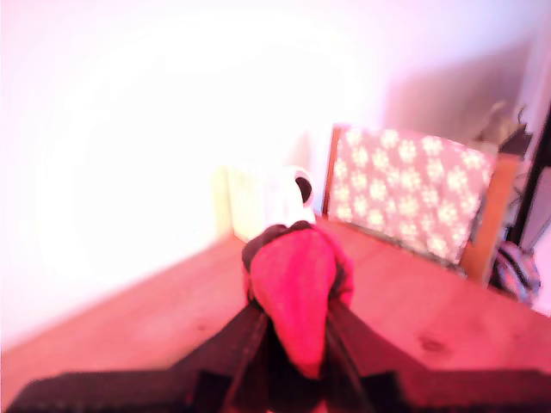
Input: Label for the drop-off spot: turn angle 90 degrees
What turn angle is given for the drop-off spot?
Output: 90 degrees
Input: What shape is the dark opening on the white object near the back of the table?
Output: Round
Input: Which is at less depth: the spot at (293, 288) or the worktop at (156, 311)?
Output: the spot at (293, 288)
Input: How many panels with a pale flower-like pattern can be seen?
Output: There is one patterned panel.
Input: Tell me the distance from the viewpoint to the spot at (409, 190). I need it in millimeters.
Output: 633 mm
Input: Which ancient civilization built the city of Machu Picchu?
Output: The Inca built Machu Picchu.
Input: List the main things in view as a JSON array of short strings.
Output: ["red and dark soft-looking object", "dark gripper", "wooden surface", "pale carton-like object", "white object with a dark round opening", "pink panel with a pale pattern", "white wall"]
